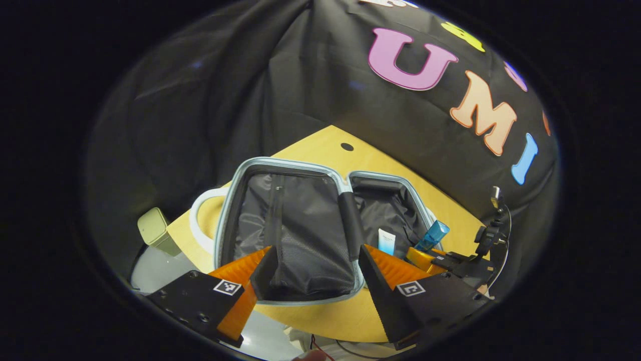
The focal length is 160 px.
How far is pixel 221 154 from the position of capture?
0.681 metres

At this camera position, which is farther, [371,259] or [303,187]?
[303,187]

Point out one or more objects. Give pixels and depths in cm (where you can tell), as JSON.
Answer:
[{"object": "pale floor", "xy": [149, 260]}, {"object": "light wooden table", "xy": [321, 150], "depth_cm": 54.7}]

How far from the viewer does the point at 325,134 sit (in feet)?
2.110

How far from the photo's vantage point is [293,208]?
0.293 metres

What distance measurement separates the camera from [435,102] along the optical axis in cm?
38.8

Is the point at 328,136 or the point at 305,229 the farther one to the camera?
the point at 328,136

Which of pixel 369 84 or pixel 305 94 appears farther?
pixel 305 94

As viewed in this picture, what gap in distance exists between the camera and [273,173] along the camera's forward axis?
0.341m

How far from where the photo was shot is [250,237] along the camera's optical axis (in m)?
0.221

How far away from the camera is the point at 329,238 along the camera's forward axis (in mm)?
256

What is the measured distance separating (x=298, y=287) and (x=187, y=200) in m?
0.811

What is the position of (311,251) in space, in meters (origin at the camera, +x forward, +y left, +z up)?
(0.229, 0.014, -0.119)

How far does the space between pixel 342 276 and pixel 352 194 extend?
0.179 m

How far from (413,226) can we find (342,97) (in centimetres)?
59.9

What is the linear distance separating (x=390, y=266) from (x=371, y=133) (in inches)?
25.02

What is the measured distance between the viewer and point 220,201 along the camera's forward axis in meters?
0.281

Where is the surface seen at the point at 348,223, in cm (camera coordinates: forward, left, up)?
(27.4, -5.1, -8.0)
